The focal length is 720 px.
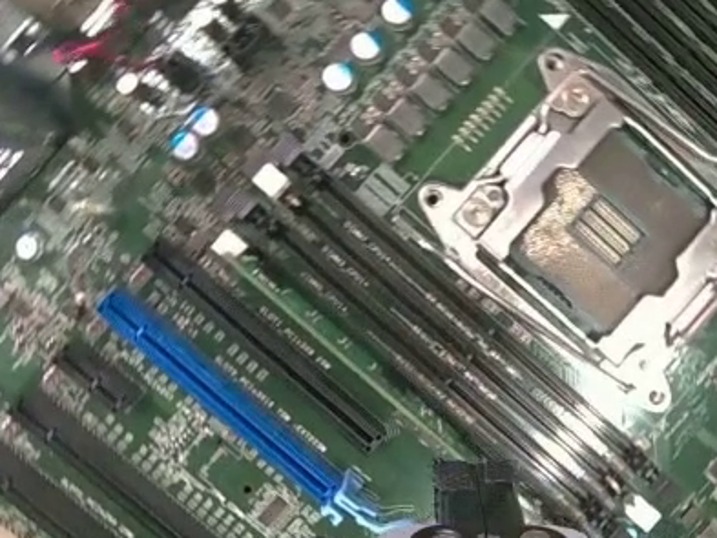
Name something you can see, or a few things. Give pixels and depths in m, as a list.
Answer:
- silver socket (612, 228): 0.216 m

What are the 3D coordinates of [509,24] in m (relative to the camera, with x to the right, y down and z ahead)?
(0.046, -0.073, 0.211)

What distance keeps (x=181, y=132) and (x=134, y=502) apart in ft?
0.376

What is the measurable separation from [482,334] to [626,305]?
46mm

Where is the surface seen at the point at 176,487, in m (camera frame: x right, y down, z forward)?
(-0.056, 0.069, 0.234)

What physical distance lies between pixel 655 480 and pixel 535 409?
0.041 m

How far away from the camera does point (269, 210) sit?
0.703ft

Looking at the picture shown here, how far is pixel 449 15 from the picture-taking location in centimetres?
21.8

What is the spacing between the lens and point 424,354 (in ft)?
0.725

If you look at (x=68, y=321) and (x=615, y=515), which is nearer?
(x=615, y=515)

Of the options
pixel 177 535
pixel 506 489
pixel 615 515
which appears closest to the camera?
pixel 506 489

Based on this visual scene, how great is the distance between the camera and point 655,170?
215 mm

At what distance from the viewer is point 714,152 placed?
21.3 centimetres

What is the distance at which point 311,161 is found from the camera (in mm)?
211

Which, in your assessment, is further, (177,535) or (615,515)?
(177,535)

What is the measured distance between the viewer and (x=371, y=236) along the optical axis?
21.9cm

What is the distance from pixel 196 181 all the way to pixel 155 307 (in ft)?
0.134

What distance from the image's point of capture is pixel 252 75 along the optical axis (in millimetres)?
225
